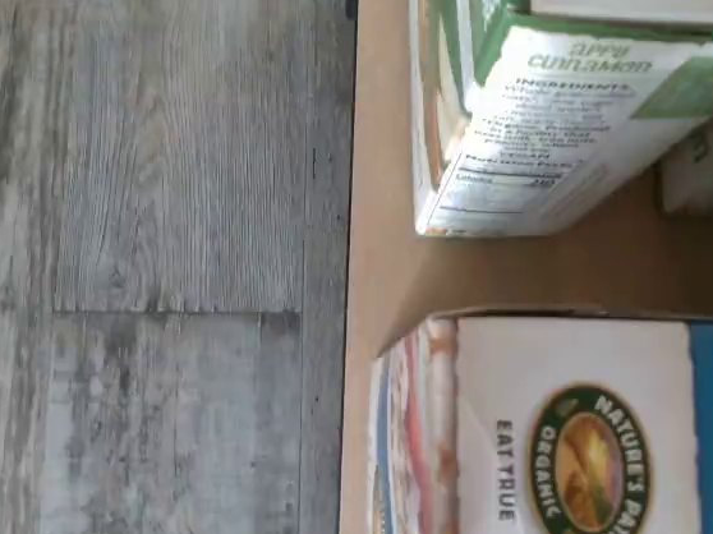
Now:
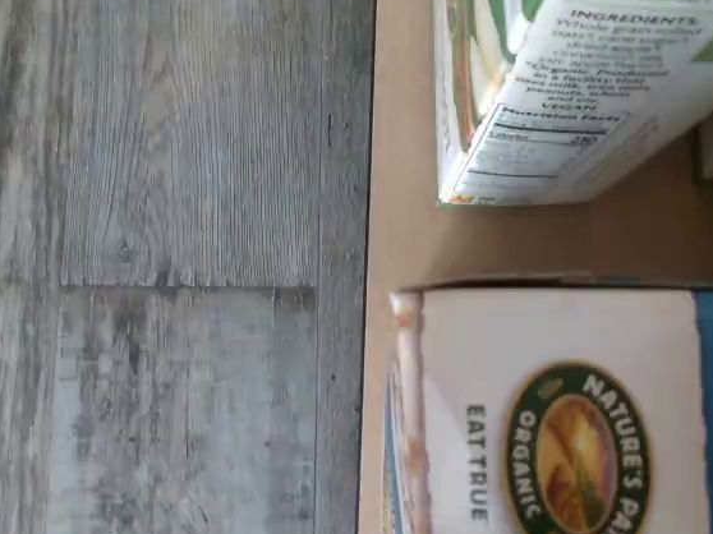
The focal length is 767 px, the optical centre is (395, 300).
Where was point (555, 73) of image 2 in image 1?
[508, 128]
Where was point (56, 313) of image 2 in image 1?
[50, 338]
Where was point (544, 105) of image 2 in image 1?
[502, 154]
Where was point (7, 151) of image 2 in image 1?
[3, 183]
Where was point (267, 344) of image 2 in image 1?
[253, 367]
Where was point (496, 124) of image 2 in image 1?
[461, 168]
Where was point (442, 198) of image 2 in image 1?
[419, 230]
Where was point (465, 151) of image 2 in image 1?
[435, 190]
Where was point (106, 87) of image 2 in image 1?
[100, 121]
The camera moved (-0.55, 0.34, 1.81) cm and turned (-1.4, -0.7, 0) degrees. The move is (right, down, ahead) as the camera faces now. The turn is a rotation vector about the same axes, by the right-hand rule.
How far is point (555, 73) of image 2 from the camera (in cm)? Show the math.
Same point in image 1: (508, 128)
Lens distortion: small
With the camera's turn undone = (508, 128) rotated by (1.4, 0.7, 0) degrees = (518, 108)
Disparity in x = 518 - 555 = -37 px
Pixels from centre = 518 - 395 = 123 px
Depth = (focal length * move right - pixels from centre * move ahead) / disparity = (767 * (-0.55) - 123 * 1.81) / (-37) = (-421.85 - 222.63) / (-37) = -644.48 / (-37) = 17.4 cm
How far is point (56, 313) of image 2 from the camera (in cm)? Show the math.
Same point in image 1: (50, 338)
Lens distortion: small
With the camera's turn undone = (50, 338) rotated by (1.4, 0.7, 0) degrees = (62, 319)
Disparity in x = 62 - 56 = 6 px, too small to triangulate
Depth: about 39.8 cm
